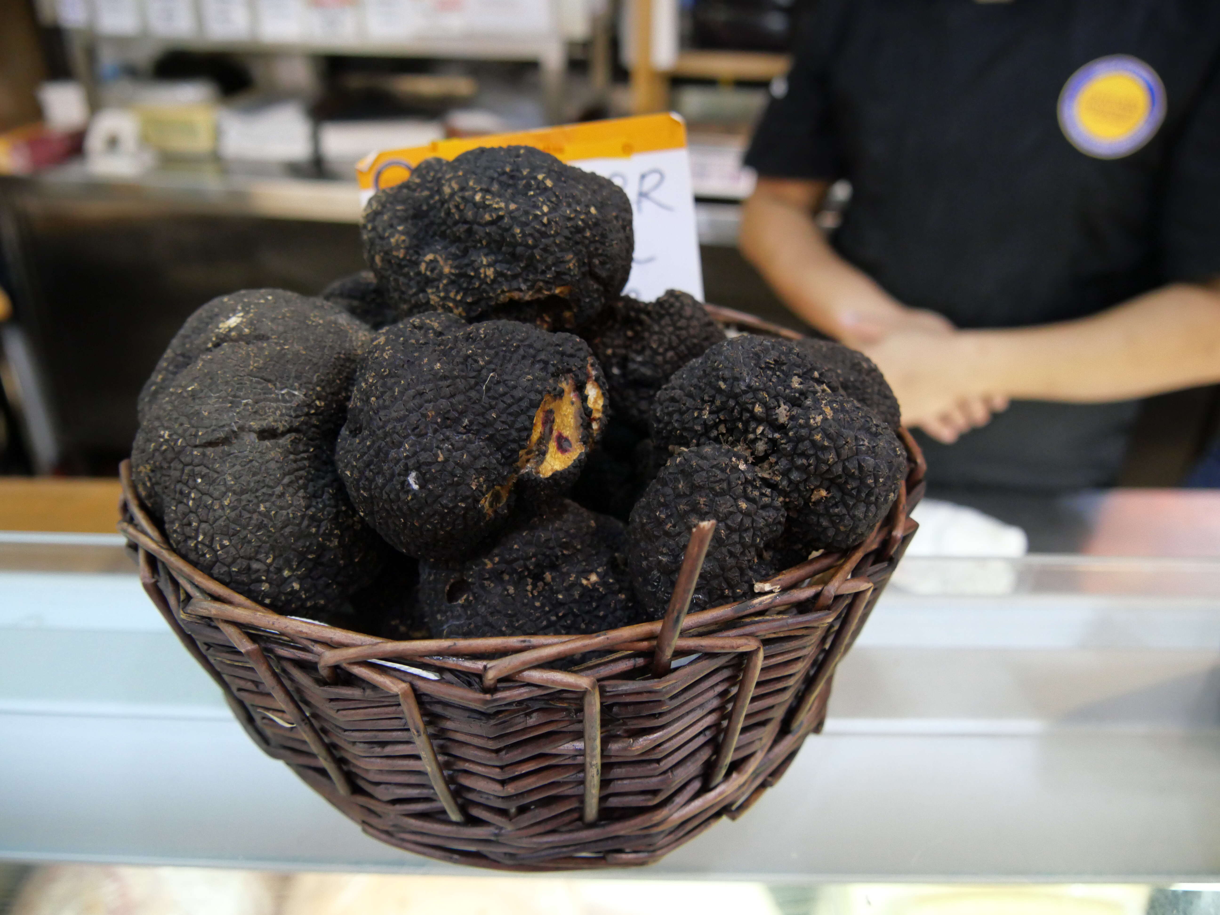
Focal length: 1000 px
What size is the pile of black truffle at 504,427 along its longest edge?
Answer:
close to 21.5 centimetres
I'm curious how long the black truffle at 261,456 is.
Answer:
That's around 9.2 centimetres.
Estimate the true distance between the white paper card at 658,221 and the wicker basket at 535,717.
Answer:
Estimated: 21.6 centimetres.
